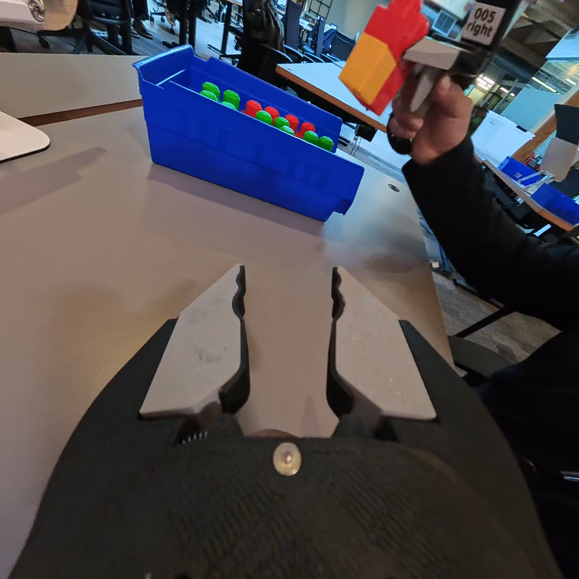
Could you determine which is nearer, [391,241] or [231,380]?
[231,380]

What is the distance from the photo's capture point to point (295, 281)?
0.288m

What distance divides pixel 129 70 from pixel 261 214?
18.35 inches

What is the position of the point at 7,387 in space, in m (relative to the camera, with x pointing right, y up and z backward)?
(-0.166, -0.058, -0.143)

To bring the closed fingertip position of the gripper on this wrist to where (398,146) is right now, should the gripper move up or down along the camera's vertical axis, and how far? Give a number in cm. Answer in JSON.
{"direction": "up", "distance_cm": 19.4}

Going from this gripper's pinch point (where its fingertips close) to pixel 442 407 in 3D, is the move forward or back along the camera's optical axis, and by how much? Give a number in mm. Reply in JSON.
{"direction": "back", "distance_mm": 89}

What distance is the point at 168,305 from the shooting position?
0.211 meters

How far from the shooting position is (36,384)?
148mm

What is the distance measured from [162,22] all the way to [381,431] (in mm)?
6235

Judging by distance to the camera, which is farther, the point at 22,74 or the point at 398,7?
the point at 22,74

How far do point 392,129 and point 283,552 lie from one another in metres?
0.424

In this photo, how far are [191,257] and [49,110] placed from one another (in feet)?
0.986

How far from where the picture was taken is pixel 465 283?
2063 millimetres

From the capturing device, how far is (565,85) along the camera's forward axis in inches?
165.24

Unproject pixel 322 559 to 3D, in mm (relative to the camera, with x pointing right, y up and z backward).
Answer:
(5, -42, -38)

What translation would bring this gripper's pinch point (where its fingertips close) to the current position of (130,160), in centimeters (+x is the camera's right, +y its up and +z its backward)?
(-20.6, 15.3, -16.3)

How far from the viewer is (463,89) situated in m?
0.333

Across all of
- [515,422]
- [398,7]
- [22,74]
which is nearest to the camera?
[398,7]

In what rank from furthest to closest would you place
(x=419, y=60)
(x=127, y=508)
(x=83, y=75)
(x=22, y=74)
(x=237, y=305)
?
(x=83, y=75)
(x=22, y=74)
(x=419, y=60)
(x=237, y=305)
(x=127, y=508)

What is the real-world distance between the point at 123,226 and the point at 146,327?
0.394ft

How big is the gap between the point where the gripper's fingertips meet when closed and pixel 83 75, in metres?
0.554

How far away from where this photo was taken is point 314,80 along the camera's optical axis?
1.546 metres

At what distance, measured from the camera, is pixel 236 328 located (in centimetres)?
8.8

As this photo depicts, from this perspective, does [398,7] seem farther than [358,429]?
Yes

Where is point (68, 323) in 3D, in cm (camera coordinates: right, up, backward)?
(-15.9, -2.5, -17.5)

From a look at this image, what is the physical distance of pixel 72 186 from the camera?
254 mm

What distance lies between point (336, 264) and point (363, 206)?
0.227 metres
